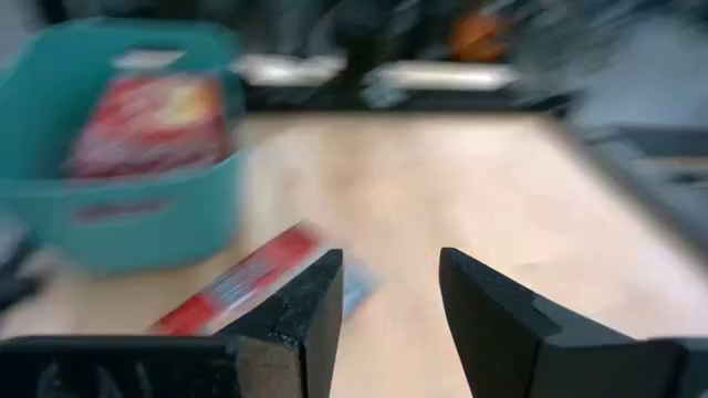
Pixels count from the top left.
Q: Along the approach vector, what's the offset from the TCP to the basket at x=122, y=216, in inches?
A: ~5.4 inches
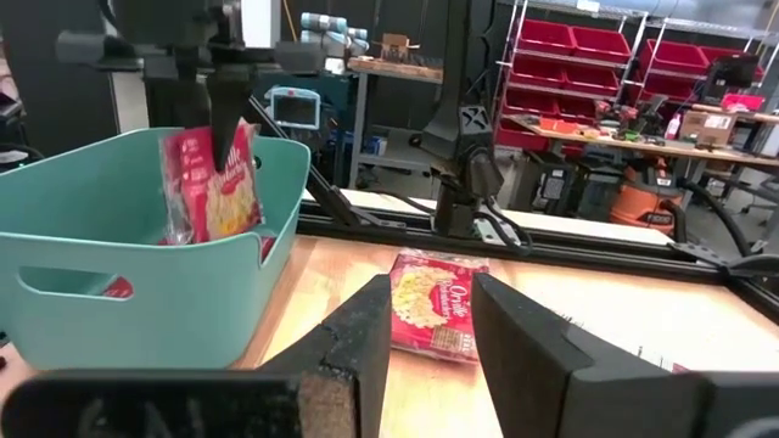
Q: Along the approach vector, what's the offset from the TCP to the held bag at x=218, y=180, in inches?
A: ~8.3 inches
